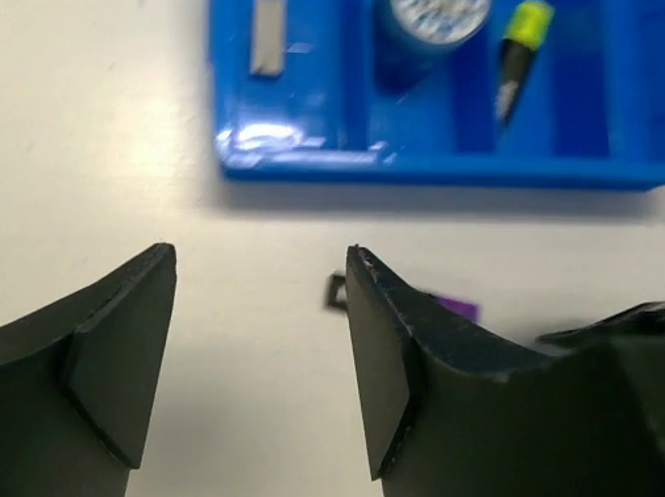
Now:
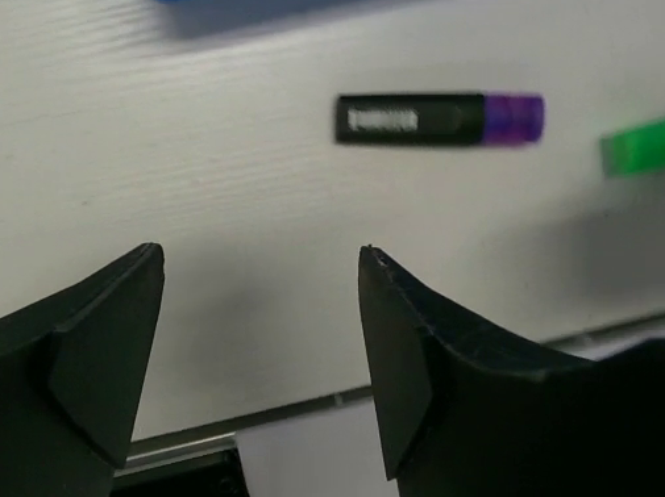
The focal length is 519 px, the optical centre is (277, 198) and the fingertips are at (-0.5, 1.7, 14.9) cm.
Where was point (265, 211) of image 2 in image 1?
[261, 348]
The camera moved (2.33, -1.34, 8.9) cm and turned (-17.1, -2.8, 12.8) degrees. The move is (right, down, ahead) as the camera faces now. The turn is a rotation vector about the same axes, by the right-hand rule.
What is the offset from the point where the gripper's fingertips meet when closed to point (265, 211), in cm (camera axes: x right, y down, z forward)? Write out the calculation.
Same point in image 1: (261, 348)
Lens distortion: small
Corrected for the turn = (261, 348) rotated by (17.1, 2.8, -12.8) degrees = (302, 187)
Parallax in x = 302 - 265 = 37 px
Pixels from centre = 302 - 277 = 25 px
Depth = (focal length * move right - pixels from centre * move ahead) / parallax = (519 * 2.33 - 25 * 8.9) / 37 = (1209.27 - 222.5) / 37 = 986.77 / 37 = 26.7 cm
Right of the camera = (x - centre x) * depth / focal length = (265 - 277) * 26.7 / 519 = -0.6 cm
Down from the camera = (y - centre y) * depth / focal length = (211 - 198) * 26.7 / 519 = 0.7 cm
Offset = (right, down, depth) - fingertips = (-0.6, 0.7, 26.7) - (-0.5, 1.7, 14.9) = (-0.1, -1.0, 11.8) cm
If I closed now, would that point be between the fingertips? no
